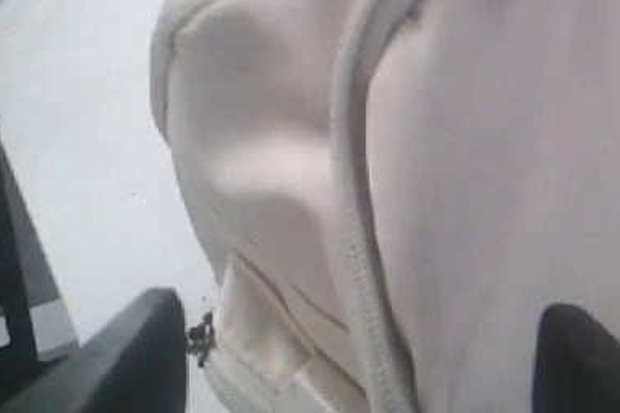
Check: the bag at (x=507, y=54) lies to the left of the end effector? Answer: No.
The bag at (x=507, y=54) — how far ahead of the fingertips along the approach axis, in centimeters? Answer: 11.1 cm.
